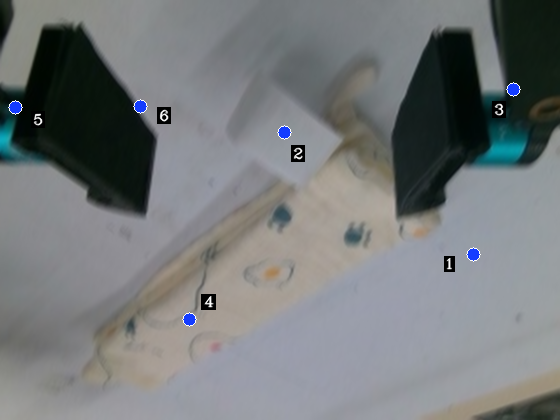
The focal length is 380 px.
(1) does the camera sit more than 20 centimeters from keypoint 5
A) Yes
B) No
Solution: B)
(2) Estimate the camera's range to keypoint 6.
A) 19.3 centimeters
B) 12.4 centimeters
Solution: A)
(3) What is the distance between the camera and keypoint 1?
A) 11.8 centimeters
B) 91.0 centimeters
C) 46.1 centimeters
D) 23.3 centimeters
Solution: D)
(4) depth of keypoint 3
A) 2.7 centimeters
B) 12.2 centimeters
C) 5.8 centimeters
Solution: C)
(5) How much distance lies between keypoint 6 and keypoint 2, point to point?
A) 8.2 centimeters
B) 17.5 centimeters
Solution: A)
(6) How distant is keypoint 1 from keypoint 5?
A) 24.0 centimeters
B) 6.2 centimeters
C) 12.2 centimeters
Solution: A)
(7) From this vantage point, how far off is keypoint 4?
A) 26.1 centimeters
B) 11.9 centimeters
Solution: A)
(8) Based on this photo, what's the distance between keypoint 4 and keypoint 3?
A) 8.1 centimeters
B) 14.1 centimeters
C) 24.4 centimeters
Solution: C)
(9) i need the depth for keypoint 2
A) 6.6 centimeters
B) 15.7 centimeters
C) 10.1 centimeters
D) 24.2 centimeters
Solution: B)
